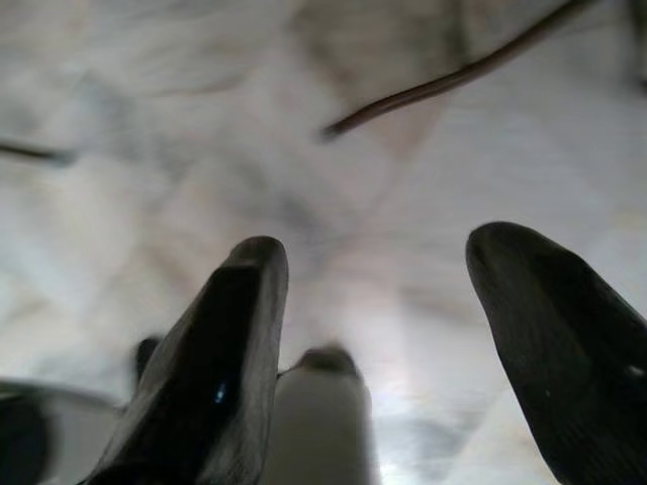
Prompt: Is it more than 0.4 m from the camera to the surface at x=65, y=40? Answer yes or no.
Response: yes

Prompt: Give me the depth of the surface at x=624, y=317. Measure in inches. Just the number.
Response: 2.4

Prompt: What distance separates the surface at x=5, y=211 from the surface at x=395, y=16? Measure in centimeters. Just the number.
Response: 83.1

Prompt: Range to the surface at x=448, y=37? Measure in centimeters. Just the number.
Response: 79.6

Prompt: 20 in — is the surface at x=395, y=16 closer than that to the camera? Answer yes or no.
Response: no

